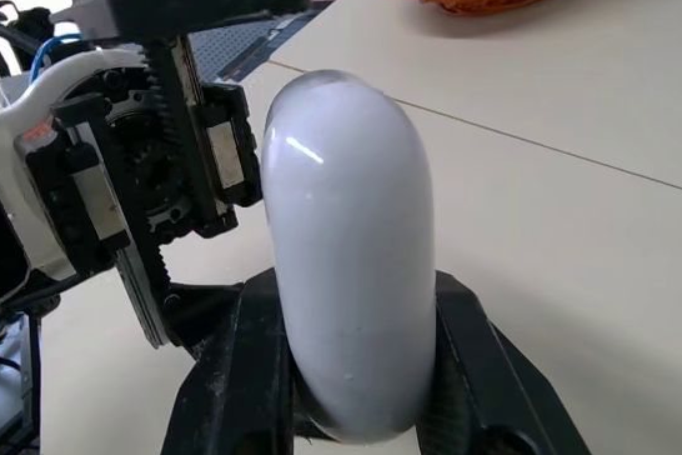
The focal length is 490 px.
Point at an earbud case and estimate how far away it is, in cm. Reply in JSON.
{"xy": [341, 178], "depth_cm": 6.0}
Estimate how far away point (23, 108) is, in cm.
13.3
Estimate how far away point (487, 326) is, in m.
0.070
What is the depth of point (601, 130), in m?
0.290
